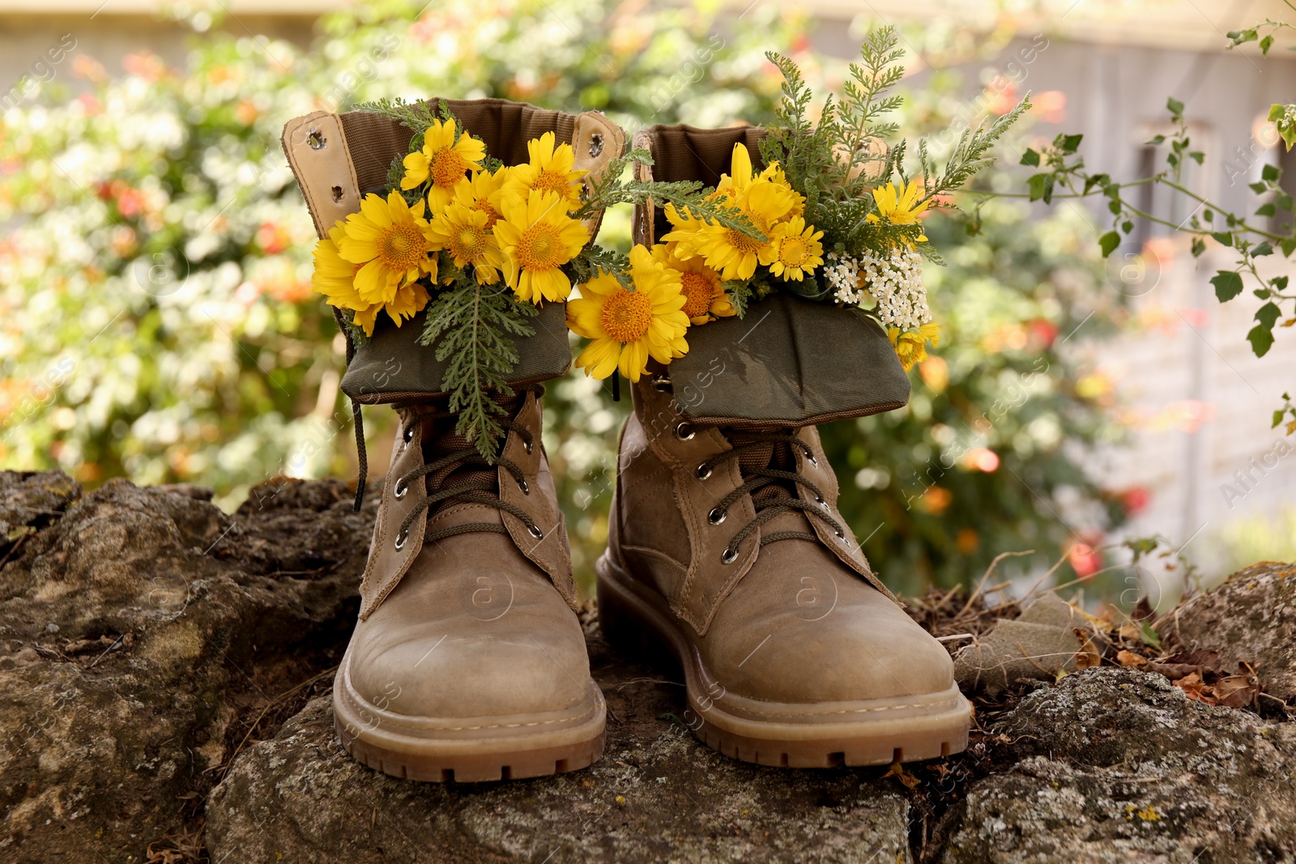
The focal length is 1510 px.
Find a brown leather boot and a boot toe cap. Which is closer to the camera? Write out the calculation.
Brown leather boot: pixel (460, 514), depth ≈ 70.1 cm
Boot toe cap: pixel (471, 670), depth ≈ 61.6 cm
Comparison: 61.6 < 70.1
Closer: boot toe cap
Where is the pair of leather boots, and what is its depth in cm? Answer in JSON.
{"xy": [673, 525], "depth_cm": 72.6}
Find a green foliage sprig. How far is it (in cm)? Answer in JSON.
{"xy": [477, 352], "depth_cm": 65.0}
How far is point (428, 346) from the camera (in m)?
0.666
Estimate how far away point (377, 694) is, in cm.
63.1
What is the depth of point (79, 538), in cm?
73.9
